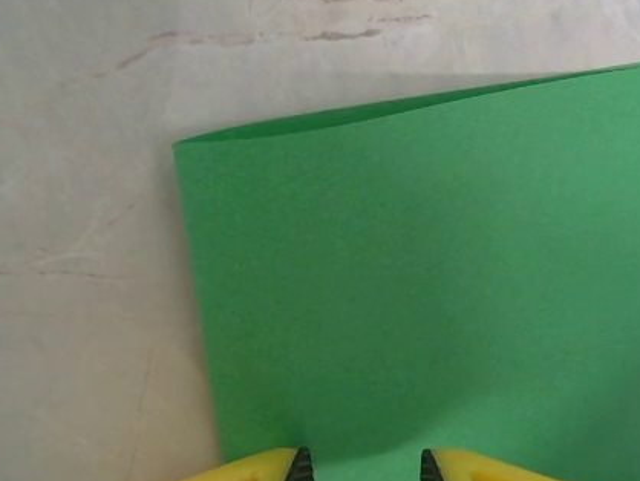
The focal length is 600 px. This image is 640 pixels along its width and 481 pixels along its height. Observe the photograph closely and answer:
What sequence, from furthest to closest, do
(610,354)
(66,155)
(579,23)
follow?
1. (610,354)
2. (579,23)
3. (66,155)

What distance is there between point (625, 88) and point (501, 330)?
0.148ft

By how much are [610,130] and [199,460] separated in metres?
0.083

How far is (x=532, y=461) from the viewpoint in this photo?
0.114m

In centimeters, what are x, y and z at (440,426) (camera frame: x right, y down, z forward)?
(2.1, 3.2, 10.1)

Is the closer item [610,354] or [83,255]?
[83,255]

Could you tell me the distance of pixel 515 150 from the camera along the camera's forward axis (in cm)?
9.0

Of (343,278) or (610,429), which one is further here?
(610,429)

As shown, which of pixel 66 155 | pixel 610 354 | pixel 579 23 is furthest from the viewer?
pixel 610 354

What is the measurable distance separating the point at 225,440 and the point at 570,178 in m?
0.068

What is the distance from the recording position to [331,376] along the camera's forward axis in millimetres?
89

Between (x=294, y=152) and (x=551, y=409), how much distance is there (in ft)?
0.240

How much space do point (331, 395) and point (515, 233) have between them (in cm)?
3.9

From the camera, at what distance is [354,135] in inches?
3.13

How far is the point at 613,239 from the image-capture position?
0.104m

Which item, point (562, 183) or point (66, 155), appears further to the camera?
point (562, 183)

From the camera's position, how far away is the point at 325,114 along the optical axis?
0.078 metres

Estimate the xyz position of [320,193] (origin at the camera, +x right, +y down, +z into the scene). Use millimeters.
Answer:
(0, -6, 80)

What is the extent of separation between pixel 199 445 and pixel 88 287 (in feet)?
0.092

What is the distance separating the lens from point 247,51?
7.2 centimetres

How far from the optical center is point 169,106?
0.232ft

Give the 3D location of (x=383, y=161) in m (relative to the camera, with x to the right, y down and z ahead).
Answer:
(0.009, -0.011, 0.082)

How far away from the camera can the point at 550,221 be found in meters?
0.097
